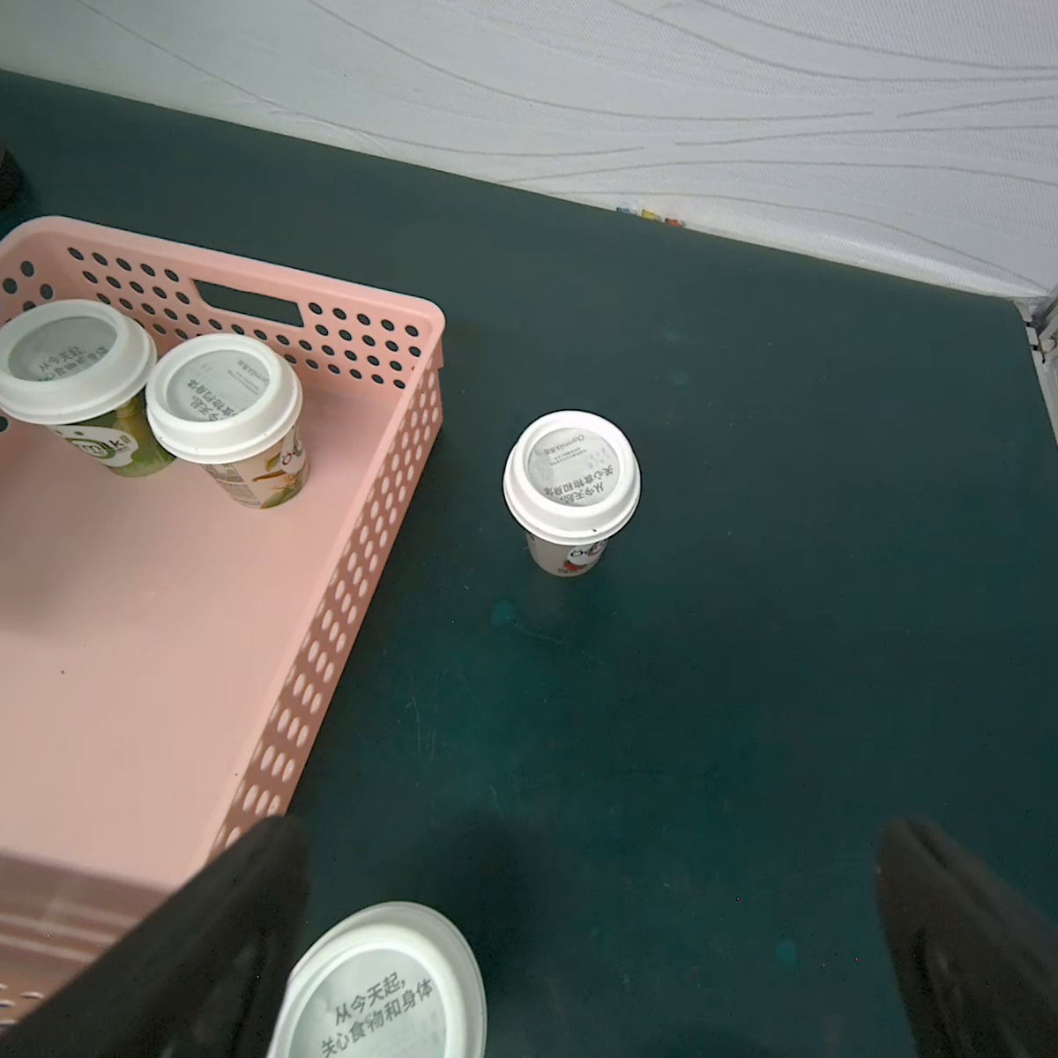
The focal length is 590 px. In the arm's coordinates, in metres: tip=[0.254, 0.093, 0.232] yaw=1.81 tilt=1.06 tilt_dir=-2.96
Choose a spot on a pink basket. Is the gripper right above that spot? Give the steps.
Pink basket: pixel (48, 714)
Spot straight below the gripper: (528, 917)
Error right in the picture ≈ -0.246 m
Error up in the picture ≈ 0.079 m
Picture right, in the arm's axes = (cos(yaw), sin(yaw)) = (cos(1.81), sin(1.81)) = (-0.237, 0.972)
Picture up, in the arm's axes = (-sin(yaw), cos(yaw)) = (-0.972, -0.237)
Move = error right × picture right + error up × picture up = -0.246 × (-0.237, 0.972) + 0.079 × (-0.972, -0.237) = (-0.018, -0.258) m
Goal = tip + move = (0.254, 0.093) + (-0.018, -0.258) = (0.236, -0.165) m
Length of the move = √((-0.018)² + (-0.258)²) = 0.259 m
Lined up (within 0.02 m)? 0.259 ≥ 0.02, so no
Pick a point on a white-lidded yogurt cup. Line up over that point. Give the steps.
White-lidded yogurt cup: pixel (572, 468)
Spot straight below the gripper: (528, 917)
Error right in the picture ≈ 0.012 m
Error up in the picture ≈ 0.191 m
Picture right, in the arm's axes = (cos(yaw), sin(yaw)) = (cos(1.81), sin(1.81)) = (-0.237, 0.972)
Picture up, in the arm's axes = (-sin(yaw), cos(yaw)) = (-0.972, -0.237)
Move = error right × picture right + error up × picture up = 0.012 × (-0.237, 0.972) + 0.191 × (-0.972, -0.237) = (-0.188, -0.034) m
Goal = tip + move = (0.254, 0.093) + (-0.188, -0.034) = (0.066, 0.059) m
Length of the move = √((-0.188)² + (-0.034)²) = 0.191 m
Already lined up (within 0.02 m)? 0.191 ≥ 0.02, so no
